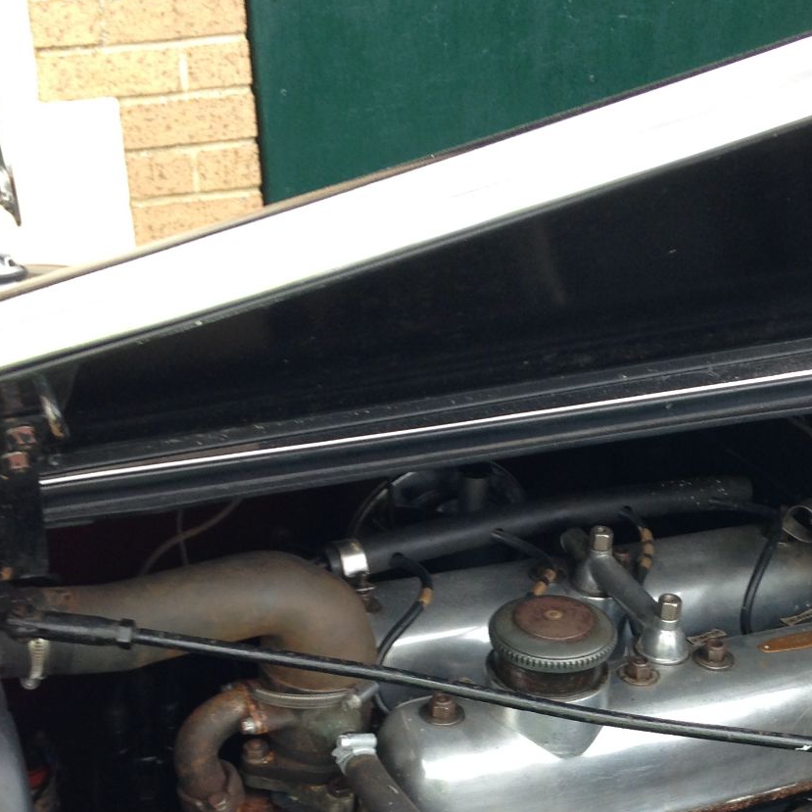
From the viewpoint of this photo, the oil filler cap at (551, 637) is 1.71m away.
Looking at the engine valve cover at (666, 774) and the yellow brick at (173, 16), the one further back is the yellow brick.
Physically, the oil filler cap at (551, 637) is about 0.10m in length.
